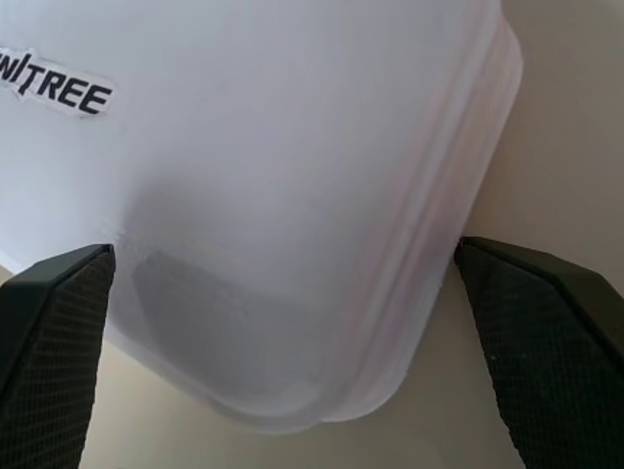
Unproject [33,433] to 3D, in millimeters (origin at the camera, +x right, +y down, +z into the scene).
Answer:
(-32, 23, 63)

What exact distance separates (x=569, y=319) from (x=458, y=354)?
2.8 centimetres

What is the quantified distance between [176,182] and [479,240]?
0.175 ft

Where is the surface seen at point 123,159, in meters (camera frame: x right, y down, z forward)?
(-0.038, -0.015, 0.110)

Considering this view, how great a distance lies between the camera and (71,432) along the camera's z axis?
7.7cm

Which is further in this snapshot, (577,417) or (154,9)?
(154,9)

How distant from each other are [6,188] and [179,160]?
5.0 cm

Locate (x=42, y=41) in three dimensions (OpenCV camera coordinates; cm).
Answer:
(-6.6, -4.8, 13.1)

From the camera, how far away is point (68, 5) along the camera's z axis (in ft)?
0.426

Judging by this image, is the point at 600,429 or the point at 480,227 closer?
the point at 600,429

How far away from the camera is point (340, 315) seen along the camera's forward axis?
3.31 inches

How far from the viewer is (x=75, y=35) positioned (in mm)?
125

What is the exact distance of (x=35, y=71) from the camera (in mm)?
129

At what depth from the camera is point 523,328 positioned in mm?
81

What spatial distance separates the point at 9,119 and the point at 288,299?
9.0 cm

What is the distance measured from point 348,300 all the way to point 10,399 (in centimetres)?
4.6

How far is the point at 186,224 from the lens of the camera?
10.0cm

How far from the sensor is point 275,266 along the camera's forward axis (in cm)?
9.0

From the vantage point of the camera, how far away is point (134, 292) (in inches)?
4.03

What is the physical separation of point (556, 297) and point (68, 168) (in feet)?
0.311
